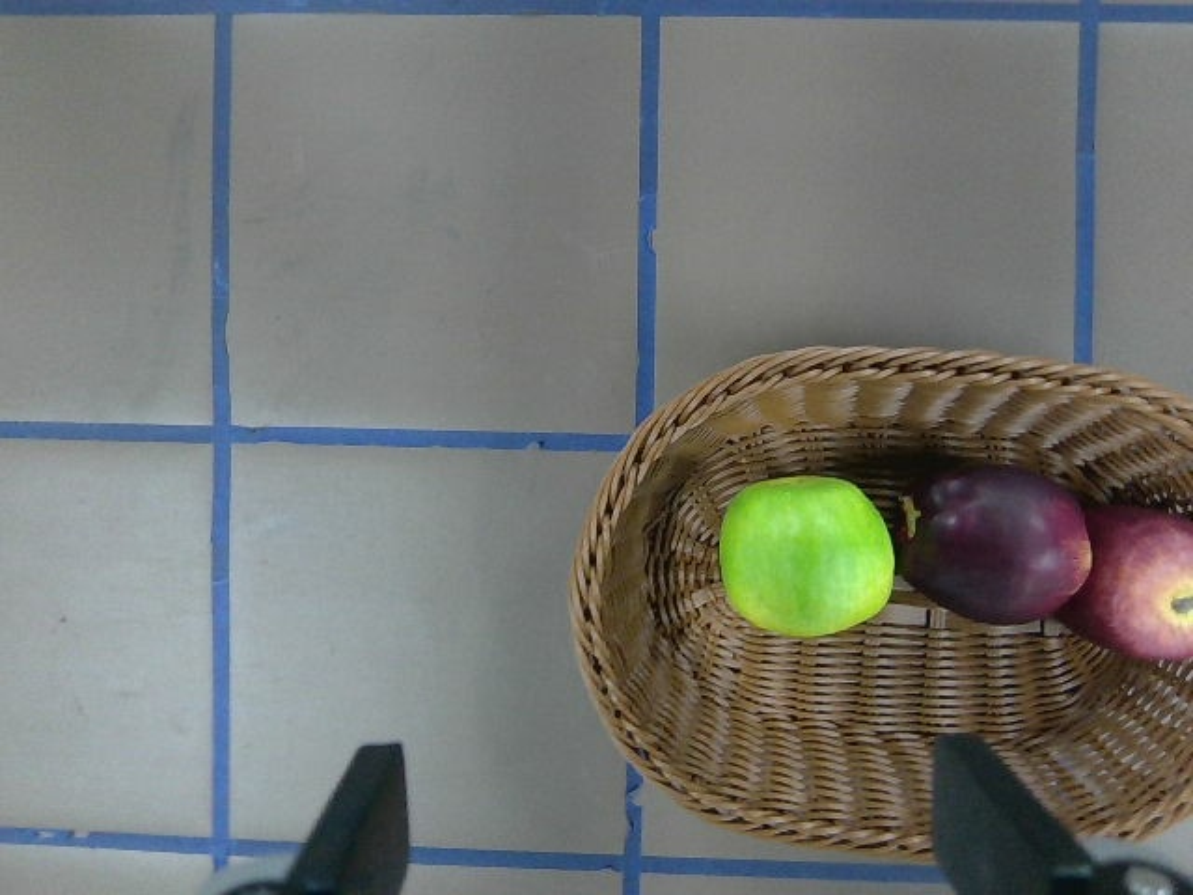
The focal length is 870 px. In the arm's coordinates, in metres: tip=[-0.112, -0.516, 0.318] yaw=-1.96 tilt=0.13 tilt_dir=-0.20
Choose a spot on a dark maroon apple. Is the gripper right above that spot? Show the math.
Dark maroon apple: at (992, 539)
Spot straight below the gripper: (644, 574)
Gap right in the picture ≈ 0.157 m
Gap up in the picture ≈ 0.020 m
Picture right, in the arm's axes = (cos(yaw), sin(yaw)) = (cos(-1.96), sin(-1.96)) = (-0.379, -0.925)
Picture up, in the arm's axes = (-sin(yaw), cos(yaw)) = (0.925, -0.379)
Move = gap right · picture right + gap up · picture up = 0.157 · (-0.379, -0.925) + 0.020 · (0.925, -0.379) = (-0.041, -0.153) m
Target = tip + move = (-0.112, -0.516) + (-0.041, -0.153) = (-0.153, -0.669) m
Length of the move = √((-0.041)² + (-0.153)²) = 0.158 m
Lined up (within 0.02 m)? 0.158 ≥ 0.02, so no
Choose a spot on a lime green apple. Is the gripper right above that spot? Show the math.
Lime green apple: at (806, 539)
Spot straight below the gripper: (644, 574)
Gap right in the picture ≈ 0.072 m
Gap up in the picture ≈ 0.022 m
Picture right, in the arm's axes = (cos(yaw), sin(yaw)) = (cos(-1.96), sin(-1.96)) = (-0.379, -0.925)
Picture up, in the arm's axes = (-sin(yaw), cos(yaw)) = (0.925, -0.379)
Move = gap right · picture right + gap up · picture up = 0.072 · (-0.379, -0.925) + 0.022 · (0.925, -0.379) = (-0.007, -0.075) m
Target = tip + move = (-0.112, -0.516) + (-0.007, -0.075) = (-0.119, -0.591) m
Length of the move = √((-0.007)² + (-0.075)²) = 0.075 m
Lined up (within 0.02 m)? 0.075 ≥ 0.02, so no
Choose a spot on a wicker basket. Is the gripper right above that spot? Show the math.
Wicker basket: at (796, 741)
Spot straight below the gripper: (644, 574)
Gap right in the picture ≈ 0.079 m
Gap up in the picture ≈ -0.090 m
Picture right, in the arm's axes = (cos(yaw), sin(yaw)) = (cos(-1.96), sin(-1.96)) = (-0.379, -0.925)
Picture up, in the arm's axes = (-sin(yaw), cos(yaw)) = (0.925, -0.379)
Move = gap right · picture right + gap up · picture up = 0.079 · (-0.379, -0.925) + (-0.090) · (0.925, -0.379) = (-0.113, -0.039) m
Target = tip + move = (-0.112, -0.516) + (-0.113, -0.039) = (-0.225, -0.555) m
Length of the move = √((-0.113)² + (-0.039)²) = 0.120 m
Lined up (within 0.02 m)? 0.120 ≥ 0.02, so no
